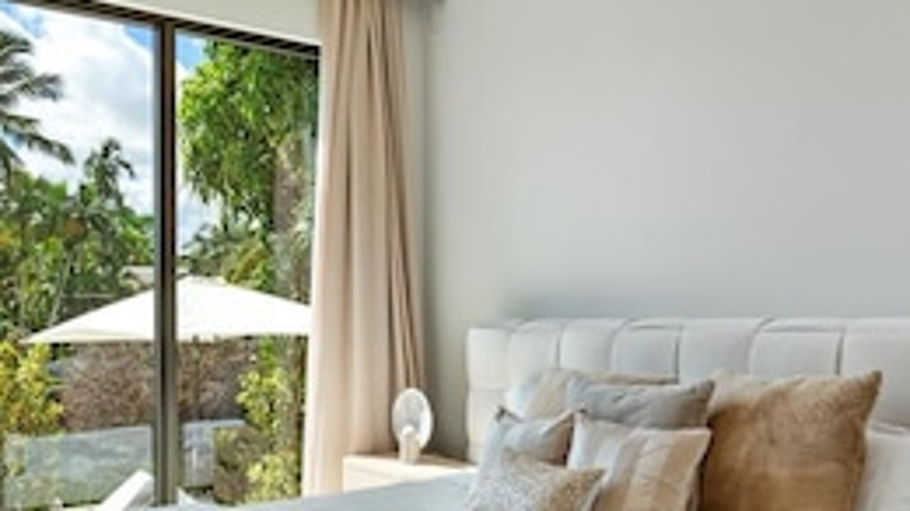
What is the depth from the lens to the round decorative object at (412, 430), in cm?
417.6
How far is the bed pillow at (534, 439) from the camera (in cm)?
263.5
